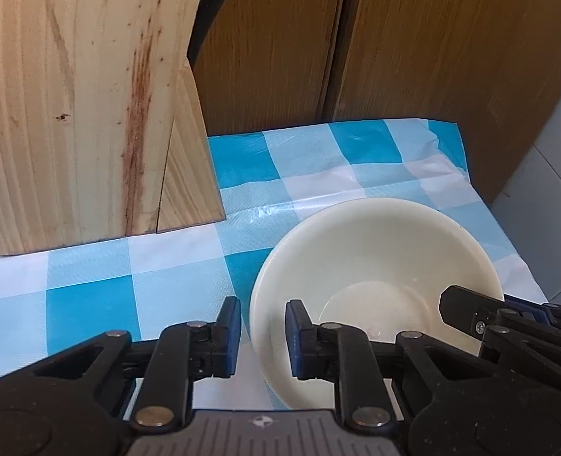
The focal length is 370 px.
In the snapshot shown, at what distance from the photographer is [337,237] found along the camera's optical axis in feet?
0.57

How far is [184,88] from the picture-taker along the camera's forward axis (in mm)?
155

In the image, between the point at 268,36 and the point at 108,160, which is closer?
the point at 108,160

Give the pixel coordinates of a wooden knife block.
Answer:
(81, 66)

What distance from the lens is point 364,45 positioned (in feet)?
0.82

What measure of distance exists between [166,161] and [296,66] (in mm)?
131

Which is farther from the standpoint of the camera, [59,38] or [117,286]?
[117,286]

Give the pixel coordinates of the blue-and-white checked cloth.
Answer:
(61, 283)

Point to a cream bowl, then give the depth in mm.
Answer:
[373,254], 177 mm

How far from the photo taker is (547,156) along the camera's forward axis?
43.6 centimetres

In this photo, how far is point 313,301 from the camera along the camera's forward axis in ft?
0.57

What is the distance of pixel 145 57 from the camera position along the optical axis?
0.447 feet

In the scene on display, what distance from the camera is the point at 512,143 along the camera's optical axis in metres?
0.43

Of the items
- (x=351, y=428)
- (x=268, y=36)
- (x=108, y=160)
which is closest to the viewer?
(x=351, y=428)

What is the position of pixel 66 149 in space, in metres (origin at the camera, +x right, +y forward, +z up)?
(-0.104, 0.155, 0.038)

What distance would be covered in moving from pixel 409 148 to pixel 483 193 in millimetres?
292

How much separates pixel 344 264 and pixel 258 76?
15.5cm

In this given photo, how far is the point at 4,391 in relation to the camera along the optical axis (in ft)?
0.18

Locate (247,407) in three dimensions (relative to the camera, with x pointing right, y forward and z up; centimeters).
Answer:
(-1.5, 16.5, -8.7)

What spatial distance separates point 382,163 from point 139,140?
0.639 ft
